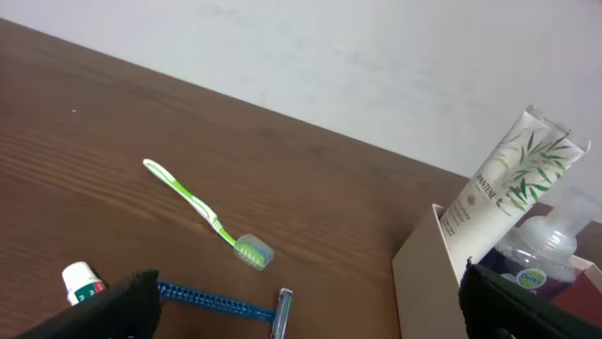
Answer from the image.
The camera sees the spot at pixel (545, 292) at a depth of 286 mm.
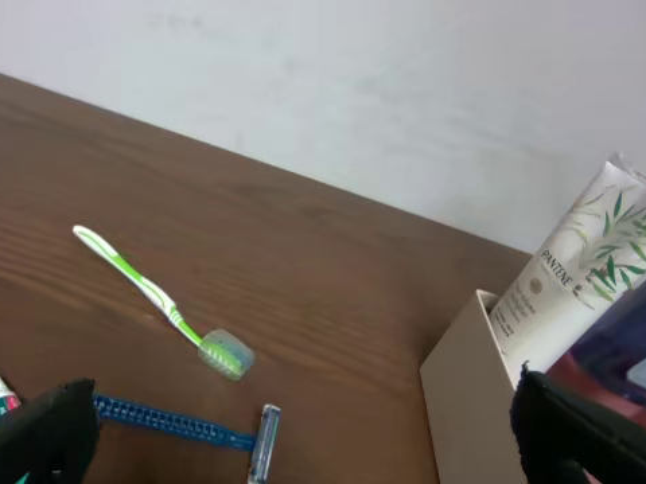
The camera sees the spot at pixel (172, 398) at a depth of 262 mm.
